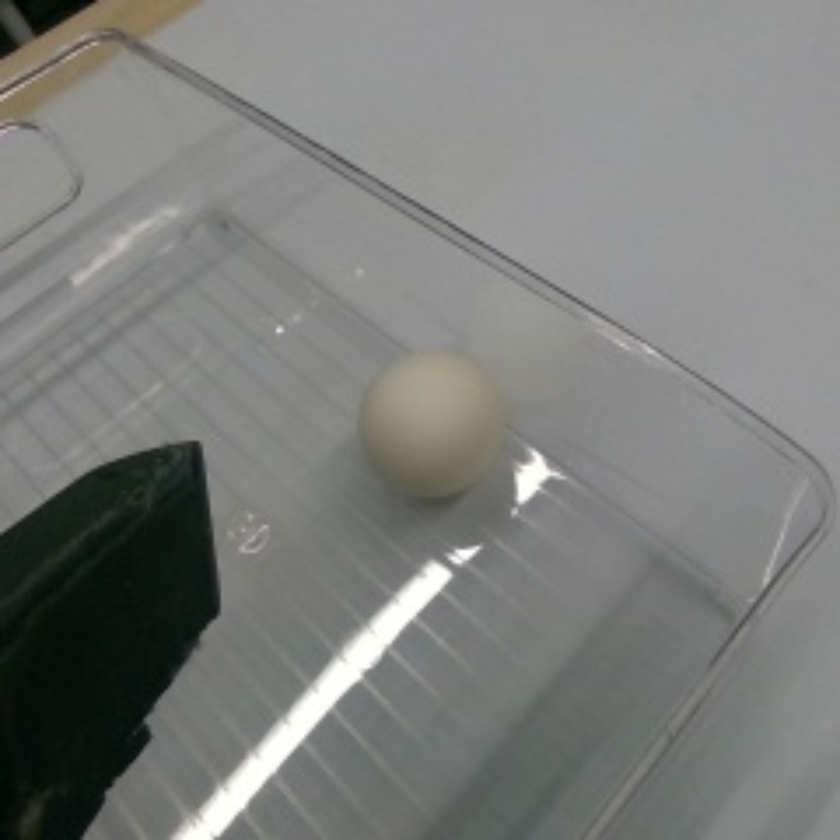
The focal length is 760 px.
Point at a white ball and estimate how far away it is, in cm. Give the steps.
Location: (432, 421)
Edges: (362, 425), (502, 425)
Size in pixels = 502 - 362 = 140 px
Physical size ≈ 4.1 cm
Depth = focal length * physical size / size in pixels = 760 * 4.1 / 140 = 22.3 cm
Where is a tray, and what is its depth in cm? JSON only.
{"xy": [124, 281], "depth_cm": 28.9}
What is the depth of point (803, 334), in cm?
25.0
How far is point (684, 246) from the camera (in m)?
0.27
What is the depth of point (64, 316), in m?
0.28
